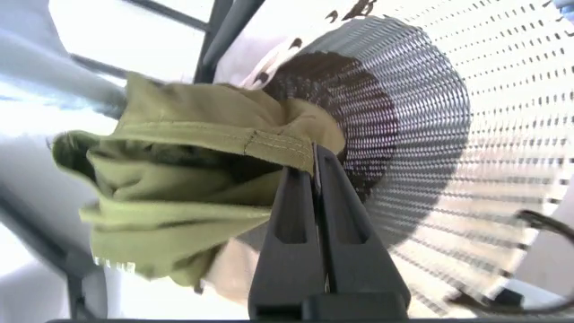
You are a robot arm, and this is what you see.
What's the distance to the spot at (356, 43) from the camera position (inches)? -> 18.9in
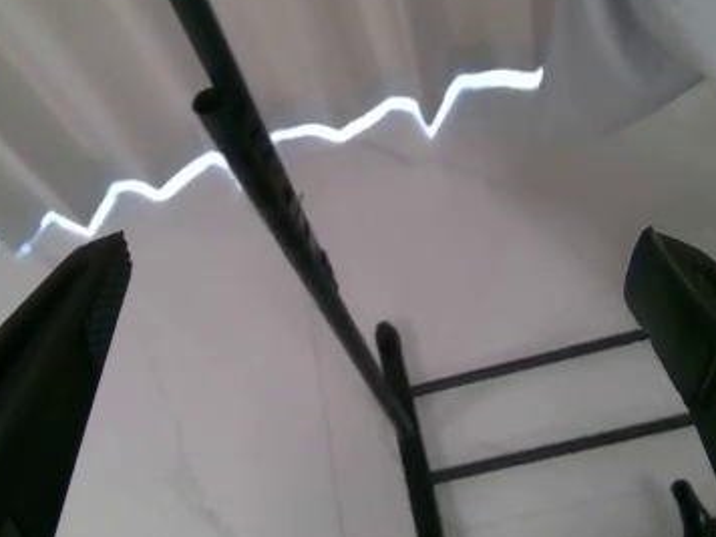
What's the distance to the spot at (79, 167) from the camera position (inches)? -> 53.4in
